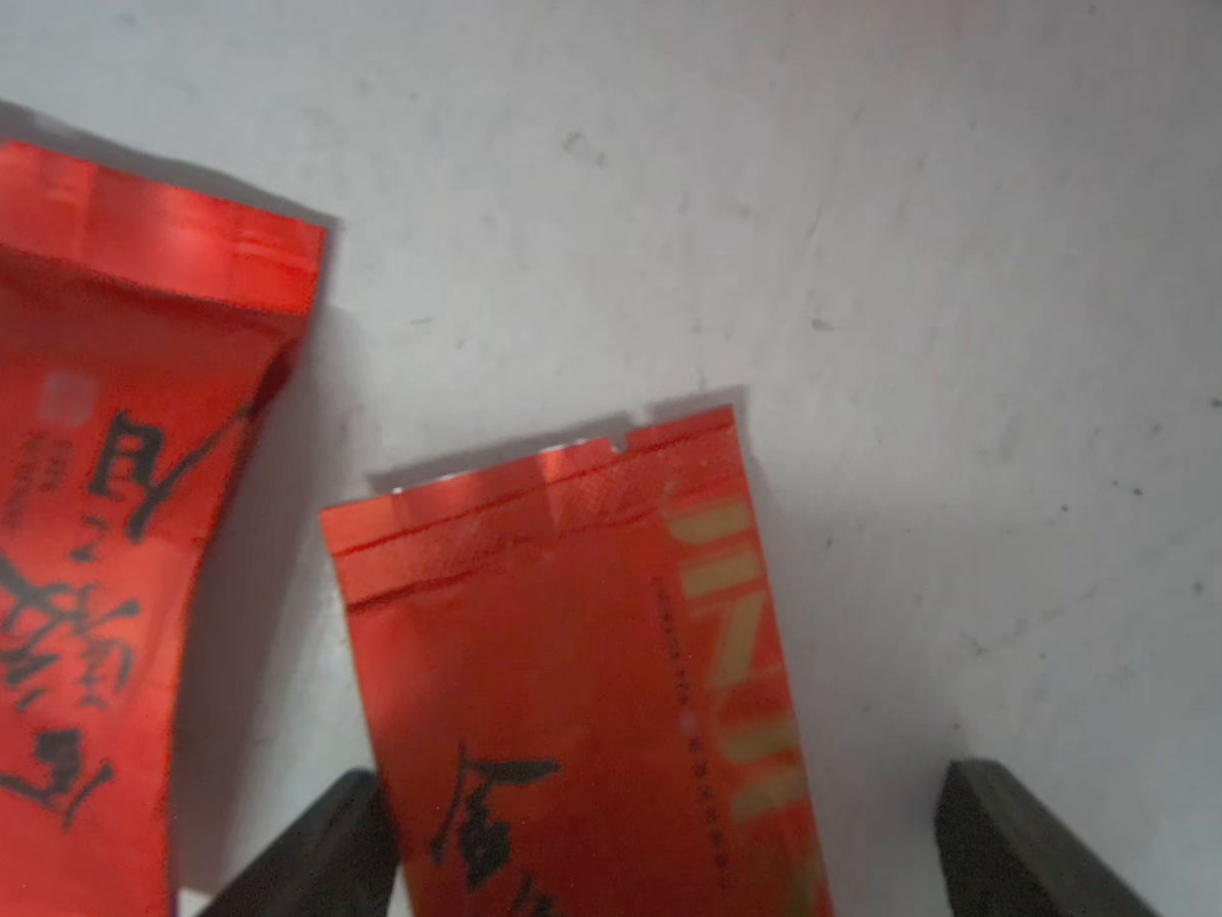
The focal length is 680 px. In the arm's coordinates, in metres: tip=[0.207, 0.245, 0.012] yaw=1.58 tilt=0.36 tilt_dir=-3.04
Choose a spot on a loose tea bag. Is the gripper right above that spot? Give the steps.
Loose tea bag: pixel (581, 661)
Going straight down, the gripper lands at: (610, 780)
Gap right in the image ≈ -0.003 m
Gap up in the image ≈ 0.022 m
Image right, in the arm's axes = (cos(yaw), sin(yaw)) = (cos(1.58), sin(1.58)) = (-0.009, 1.000)
Image up, in the arm's axes = (-sin(yaw), cos(yaw)) = (-1.000, -0.009)
Move = gap right × image right + gap up × image up = -0.003 × (-0.009, 1.000) + 0.022 × (-1.000, -0.009) = (-0.022, -0.003) m
Goal = tip + move = (0.207, 0.245) + (-0.022, -0.003) = (0.185, 0.242) m
Length of the move = √((-0.022)² + (-0.003)²) = 0.022 m
Lined up (within 0.02 m)? 0.022 ≥ 0.02, so no
